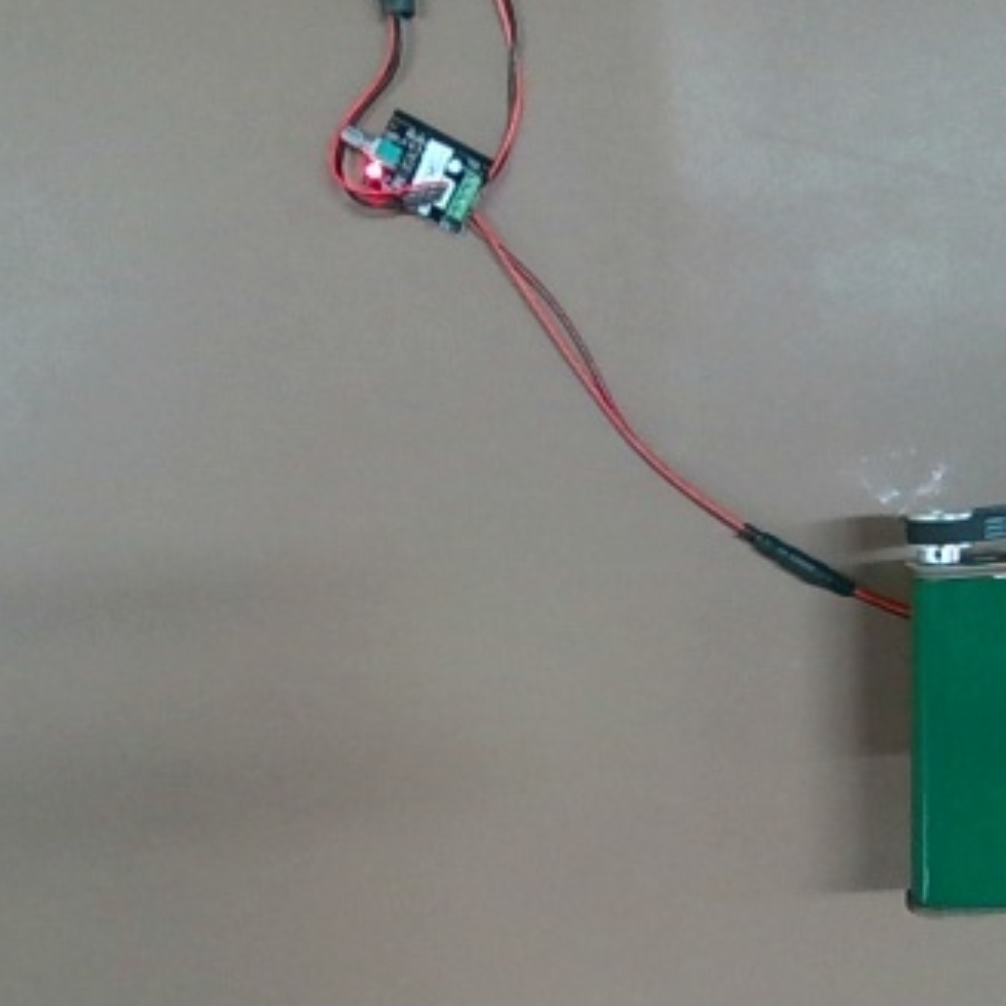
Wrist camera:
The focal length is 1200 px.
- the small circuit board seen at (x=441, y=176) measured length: 50 mm.
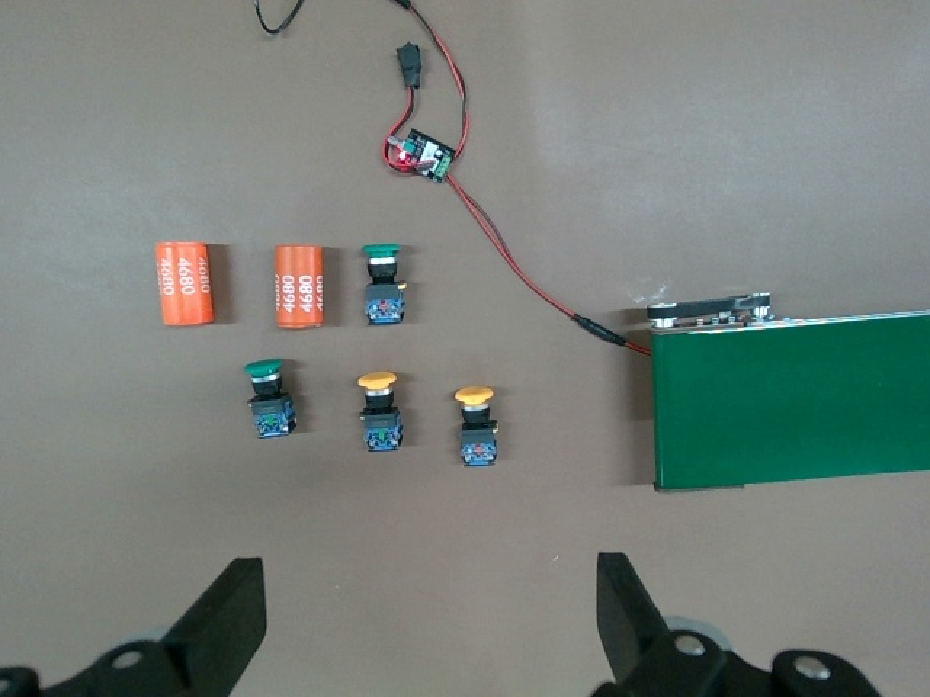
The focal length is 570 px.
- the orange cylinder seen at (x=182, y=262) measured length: 79 mm.
